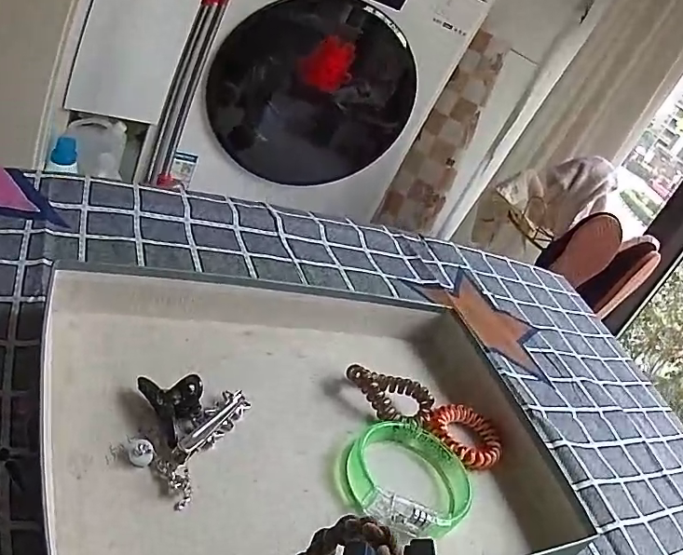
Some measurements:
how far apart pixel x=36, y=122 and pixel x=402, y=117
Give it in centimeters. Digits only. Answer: 87.7
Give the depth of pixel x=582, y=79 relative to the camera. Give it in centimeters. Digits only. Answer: 131.3
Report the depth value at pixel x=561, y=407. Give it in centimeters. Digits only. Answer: 46.9
